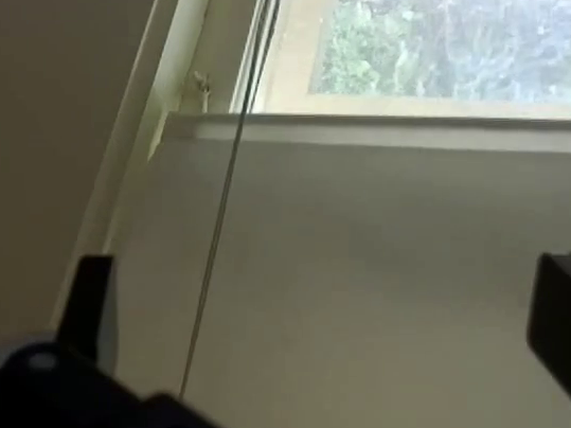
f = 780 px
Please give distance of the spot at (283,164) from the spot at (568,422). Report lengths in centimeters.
19.3 cm
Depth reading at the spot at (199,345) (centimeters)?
Looks like 39.8 cm.
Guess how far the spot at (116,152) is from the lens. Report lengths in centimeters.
The spot at (116,152) sits about 45.3 cm away.
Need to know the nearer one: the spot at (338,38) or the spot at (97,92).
The spot at (97,92) is closer.
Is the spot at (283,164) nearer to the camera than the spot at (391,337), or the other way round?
Going with the spot at (391,337).
